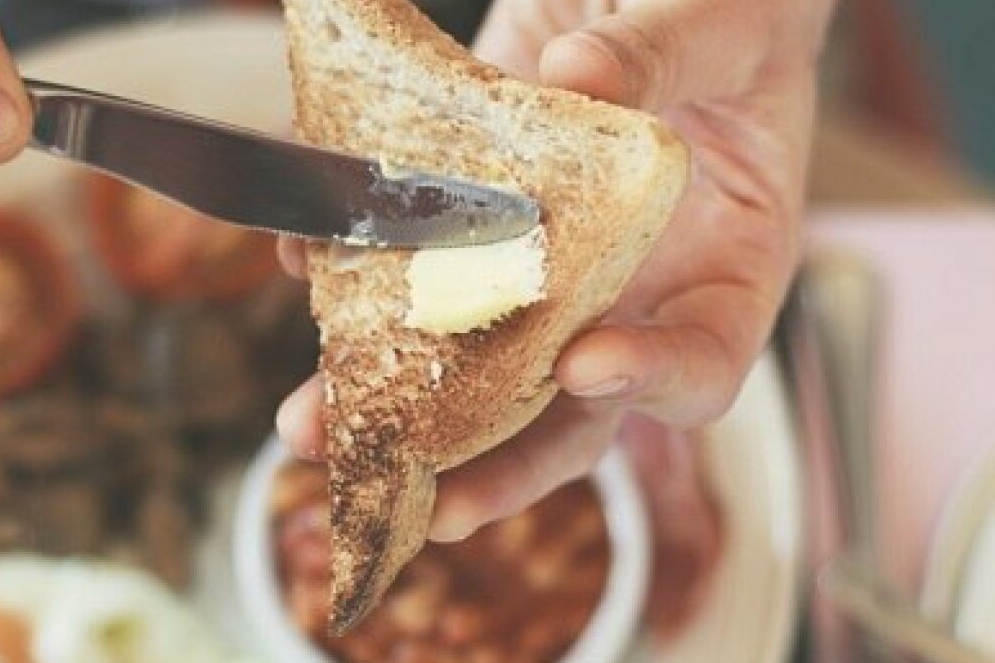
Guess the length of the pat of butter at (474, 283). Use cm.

Around 2.8 centimetres, longest side.

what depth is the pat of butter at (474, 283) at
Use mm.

About 490 millimetres.

